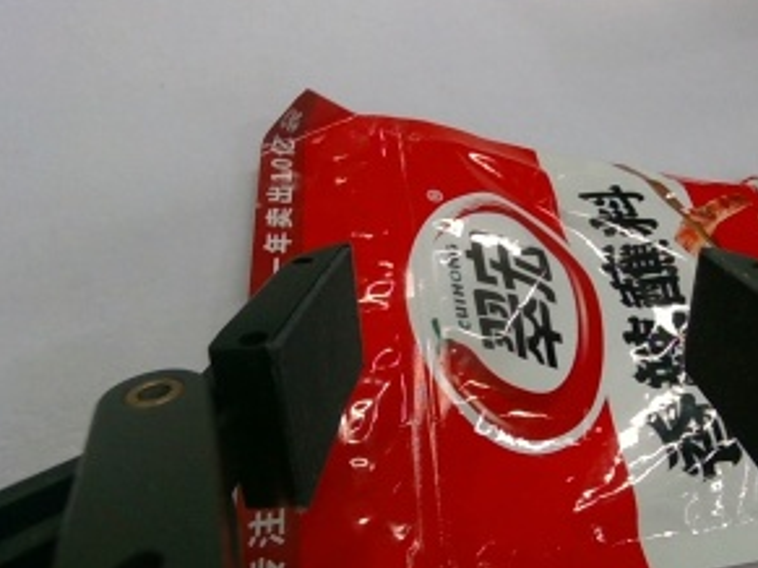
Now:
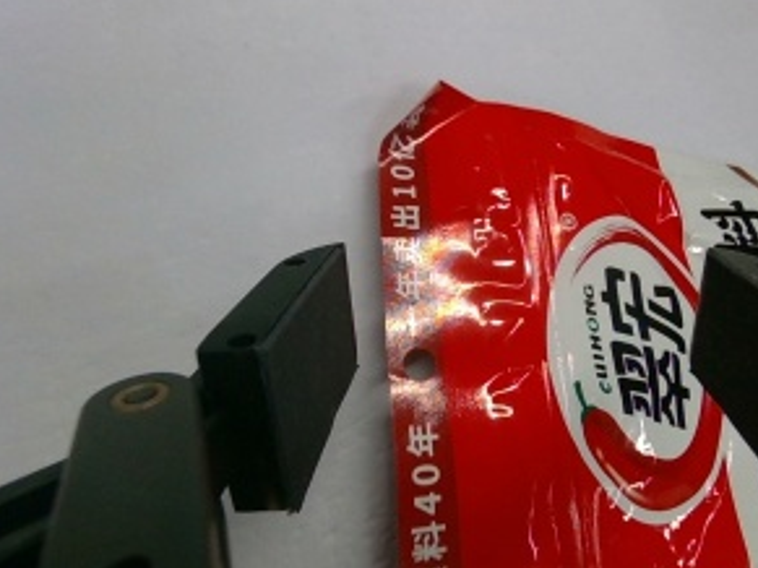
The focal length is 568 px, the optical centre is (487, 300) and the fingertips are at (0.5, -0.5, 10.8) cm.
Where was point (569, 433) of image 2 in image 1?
[425, 363]
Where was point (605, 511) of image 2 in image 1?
[466, 436]
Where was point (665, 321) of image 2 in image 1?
[531, 274]
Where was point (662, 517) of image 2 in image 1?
[536, 446]
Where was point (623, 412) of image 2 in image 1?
[483, 346]
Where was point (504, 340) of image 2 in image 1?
[363, 286]
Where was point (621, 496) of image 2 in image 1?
[484, 422]
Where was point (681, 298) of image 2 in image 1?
[550, 257]
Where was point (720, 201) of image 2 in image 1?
[598, 187]
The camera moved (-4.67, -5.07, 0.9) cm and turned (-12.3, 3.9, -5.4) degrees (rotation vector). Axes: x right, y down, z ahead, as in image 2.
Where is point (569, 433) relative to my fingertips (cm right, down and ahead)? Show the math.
In image 1: (425, 363)
Lens distortion: small
Corrected for the turn = (425, 363) rotated by (12.3, -3.9, 5.4) degrees = (385, 233)
Parallax in y = 233 - 433 = -200 px
Pixels from centre = 233 - 300 = -67 px
Depth = (focal length · move down - pixels from centre · move ahead) / parallax = (568 · (-5.07) - (-67) · 0.9) / (-200) = (-2879.76 - (-60.3)) / (-200) = -2819.46 / (-200) = 14.1 cm
Right of the camera = (x - centre x) · depth / focal length = (569 - 487) · 14.1 / 568 = 2.0 cm
Down from the camera = (y - centre y) · depth / focal length = (433 - 300) · 14.1 / 568 = 3.3 cm
From the fingertips = (right, down, depth) - fingertips = (2.0, 3.3, 14.1) - (0.5, -0.5, 10.8) = (1.5, 3.8, 3.3) cm
If I closed now, would that point be between the fingertips? no
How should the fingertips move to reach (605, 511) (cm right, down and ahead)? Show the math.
In image 1: (466, 436)
Lens distortion: small
Corrected for the turn = (466, 436) rotated by (12.3, -3.9, 5.4) degrees = (421, 308)
Parallax in y = 308 - 511 = -203 px
Pixels from centre = 308 - 300 = 8 px
Depth = (focal length · move down - pixels from centre · move ahead) / parallax = (568 · (-5.07) - 8 · 0.9) / (-203) = (-2879.76 - 7.2) / (-203) = -2886.96 / (-203) = 14.2 cm
Right of the camera = (x - centre x) · depth / focal length = (605 - 487) · 14.2 / 568 = 2.9 cm
Down from the camera = (y - centre y) · depth / focal length = (511 - 300) · 14.2 / 568 = 5.3 cm
From the fingertips = (right, down, depth) - fingertips = (2.9, 5.3, 14.2) - (0.5, -0.5, 10.8) = (2.4, 5.8, 3.4) cm
If I closed now, would that point be between the fingertips? no
